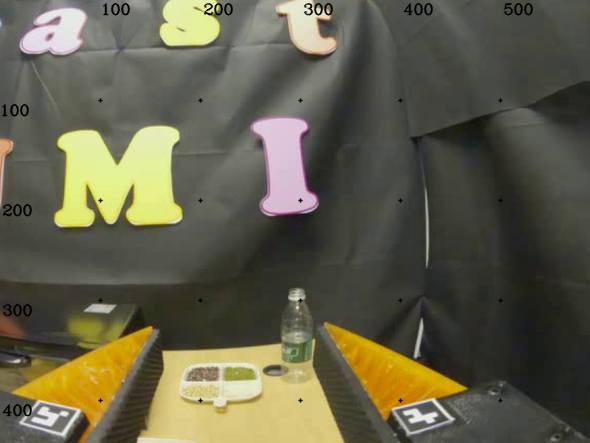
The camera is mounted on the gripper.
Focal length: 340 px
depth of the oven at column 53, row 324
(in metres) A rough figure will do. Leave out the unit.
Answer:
0.40
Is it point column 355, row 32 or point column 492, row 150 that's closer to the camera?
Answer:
point column 492, row 150
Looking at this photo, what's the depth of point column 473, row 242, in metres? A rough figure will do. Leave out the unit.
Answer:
0.78
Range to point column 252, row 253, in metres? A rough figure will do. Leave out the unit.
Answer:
0.83
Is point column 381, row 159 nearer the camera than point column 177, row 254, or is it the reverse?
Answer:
point column 177, row 254
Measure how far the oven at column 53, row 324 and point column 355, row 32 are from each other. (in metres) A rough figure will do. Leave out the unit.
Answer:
1.18
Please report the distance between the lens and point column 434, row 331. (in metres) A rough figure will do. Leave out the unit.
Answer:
0.89
